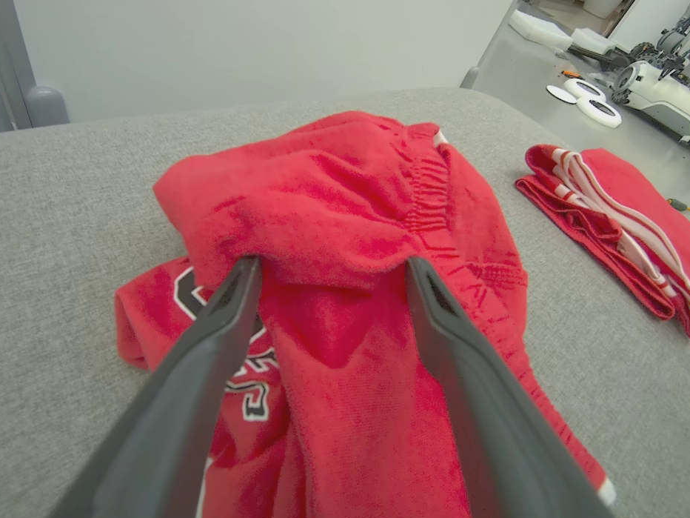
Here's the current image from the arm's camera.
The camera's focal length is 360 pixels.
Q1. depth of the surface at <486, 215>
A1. 15.3 cm

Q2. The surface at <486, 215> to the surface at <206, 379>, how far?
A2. 12.7 cm

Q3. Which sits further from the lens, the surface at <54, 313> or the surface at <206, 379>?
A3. The surface at <54, 313>

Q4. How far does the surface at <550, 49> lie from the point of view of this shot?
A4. 253.8 cm

